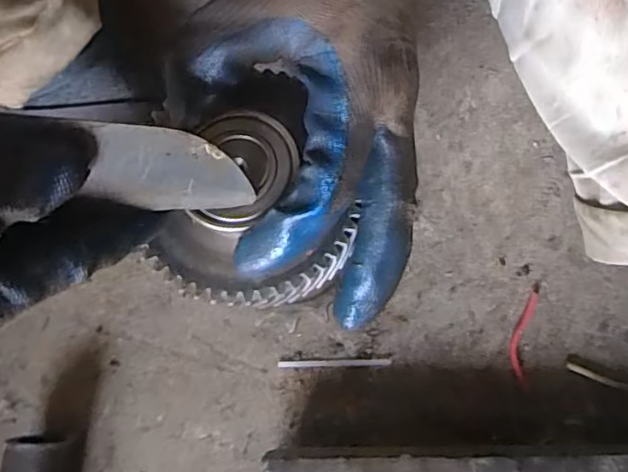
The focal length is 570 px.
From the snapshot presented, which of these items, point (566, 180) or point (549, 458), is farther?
point (566, 180)

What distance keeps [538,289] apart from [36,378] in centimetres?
32.1

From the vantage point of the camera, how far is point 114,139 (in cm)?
19.0

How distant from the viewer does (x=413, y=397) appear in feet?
1.17

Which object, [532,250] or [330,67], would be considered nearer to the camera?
[330,67]

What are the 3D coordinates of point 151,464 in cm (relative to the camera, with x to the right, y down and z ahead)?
(-9.4, 13.4, 37.0)

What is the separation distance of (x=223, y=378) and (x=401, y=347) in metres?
0.11

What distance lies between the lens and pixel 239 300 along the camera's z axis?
0.789 feet

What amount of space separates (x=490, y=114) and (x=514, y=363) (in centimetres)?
17.0

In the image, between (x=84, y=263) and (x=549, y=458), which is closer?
(x=84, y=263)

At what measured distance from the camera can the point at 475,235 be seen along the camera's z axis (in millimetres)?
373

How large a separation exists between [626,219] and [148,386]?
29.9cm

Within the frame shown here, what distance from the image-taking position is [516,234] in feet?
1.22

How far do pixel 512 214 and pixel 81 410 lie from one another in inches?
11.69

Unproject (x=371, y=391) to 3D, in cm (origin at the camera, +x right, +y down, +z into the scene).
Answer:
(3.7, 9.5, 36.0)

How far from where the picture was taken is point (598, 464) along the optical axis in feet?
1.01

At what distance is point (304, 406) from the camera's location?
36.4cm

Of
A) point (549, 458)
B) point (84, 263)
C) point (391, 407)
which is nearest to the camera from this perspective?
point (84, 263)

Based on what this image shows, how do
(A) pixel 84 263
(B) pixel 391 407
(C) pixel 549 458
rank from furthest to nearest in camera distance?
1. (B) pixel 391 407
2. (C) pixel 549 458
3. (A) pixel 84 263

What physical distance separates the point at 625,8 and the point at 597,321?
0.661 ft

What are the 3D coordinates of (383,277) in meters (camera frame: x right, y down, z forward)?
(0.029, 0.017, 0.234)

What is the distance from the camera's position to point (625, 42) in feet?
0.80

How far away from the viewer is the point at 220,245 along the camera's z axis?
0.24 m
